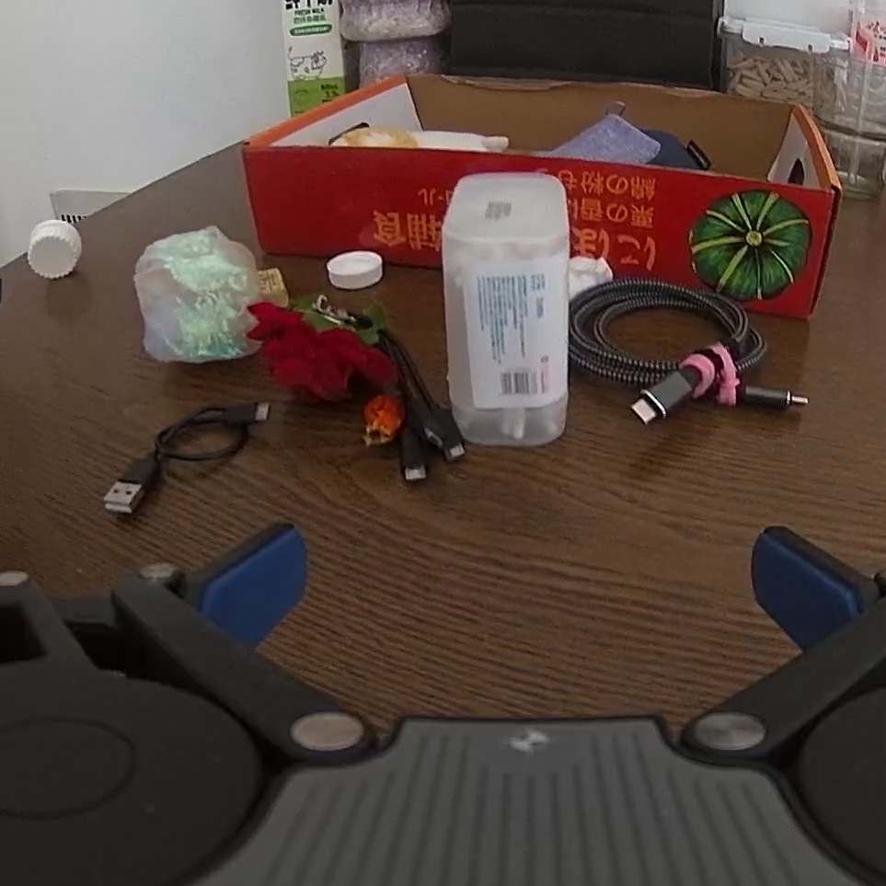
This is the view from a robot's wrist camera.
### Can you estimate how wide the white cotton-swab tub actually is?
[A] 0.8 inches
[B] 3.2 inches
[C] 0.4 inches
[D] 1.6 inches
D

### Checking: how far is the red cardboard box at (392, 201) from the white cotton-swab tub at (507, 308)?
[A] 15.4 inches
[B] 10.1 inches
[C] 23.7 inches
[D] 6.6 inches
D

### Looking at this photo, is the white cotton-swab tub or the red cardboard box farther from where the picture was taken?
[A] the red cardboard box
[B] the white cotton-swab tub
A

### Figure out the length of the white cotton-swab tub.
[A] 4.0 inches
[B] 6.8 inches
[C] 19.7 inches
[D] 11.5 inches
A

